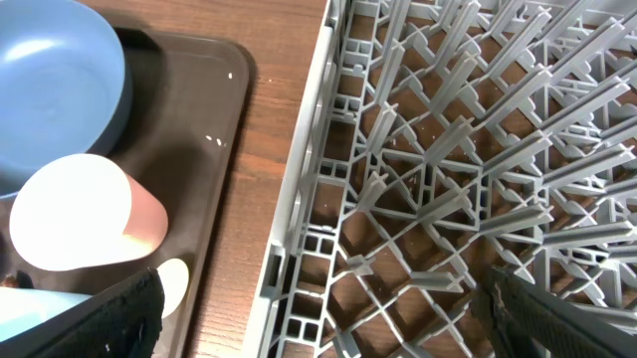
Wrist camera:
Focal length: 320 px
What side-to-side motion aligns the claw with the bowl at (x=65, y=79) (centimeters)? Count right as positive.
-26.1
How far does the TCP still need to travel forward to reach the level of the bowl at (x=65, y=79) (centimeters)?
26.9
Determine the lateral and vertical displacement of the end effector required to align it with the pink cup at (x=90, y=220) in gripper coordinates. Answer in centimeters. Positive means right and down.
-14.5, 3.9
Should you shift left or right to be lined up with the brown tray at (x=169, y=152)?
left
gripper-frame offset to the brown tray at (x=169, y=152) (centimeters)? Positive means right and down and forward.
-14.2, 3.6, 21.9
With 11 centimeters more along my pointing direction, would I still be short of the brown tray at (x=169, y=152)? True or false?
true
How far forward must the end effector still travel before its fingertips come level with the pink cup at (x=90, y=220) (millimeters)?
102
